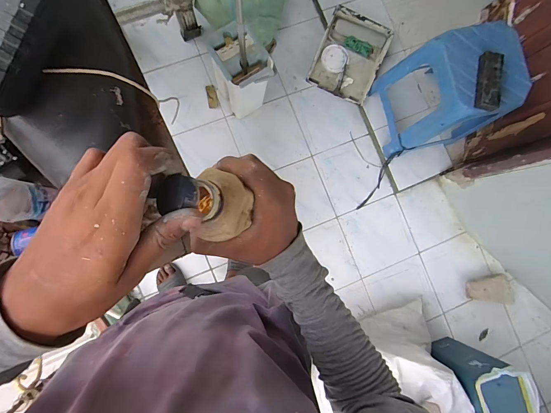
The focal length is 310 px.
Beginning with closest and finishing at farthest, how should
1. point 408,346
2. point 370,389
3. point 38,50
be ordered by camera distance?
point 370,389
point 38,50
point 408,346

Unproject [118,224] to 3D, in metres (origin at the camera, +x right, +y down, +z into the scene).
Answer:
(-0.090, 0.010, 0.177)

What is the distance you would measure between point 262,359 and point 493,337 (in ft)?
5.19

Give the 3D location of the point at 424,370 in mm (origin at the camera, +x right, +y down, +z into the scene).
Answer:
(537, 594, 1118)

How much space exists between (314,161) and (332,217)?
0.27 meters

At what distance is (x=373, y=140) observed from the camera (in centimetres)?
142.0

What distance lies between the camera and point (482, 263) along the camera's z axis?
1425 millimetres

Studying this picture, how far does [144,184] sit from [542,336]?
1951 millimetres

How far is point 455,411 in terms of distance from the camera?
44.76 inches

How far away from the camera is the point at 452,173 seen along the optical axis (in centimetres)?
140.0

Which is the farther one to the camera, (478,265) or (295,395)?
(478,265)

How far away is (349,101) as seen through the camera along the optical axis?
1389 mm

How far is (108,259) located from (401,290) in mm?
1416

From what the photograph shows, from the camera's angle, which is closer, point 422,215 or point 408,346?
point 408,346

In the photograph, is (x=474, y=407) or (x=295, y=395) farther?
(x=474, y=407)

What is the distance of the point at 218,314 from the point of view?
37.5 centimetres

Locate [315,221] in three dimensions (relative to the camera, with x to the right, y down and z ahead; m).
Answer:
(0.184, 0.069, 1.416)

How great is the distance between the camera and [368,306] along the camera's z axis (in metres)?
1.38

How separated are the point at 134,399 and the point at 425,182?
4.948ft

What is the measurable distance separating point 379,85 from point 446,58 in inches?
12.69

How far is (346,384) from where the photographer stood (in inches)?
14.06

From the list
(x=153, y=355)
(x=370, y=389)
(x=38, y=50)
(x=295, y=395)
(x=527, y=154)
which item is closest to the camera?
(x=295, y=395)

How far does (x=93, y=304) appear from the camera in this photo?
0.19 m
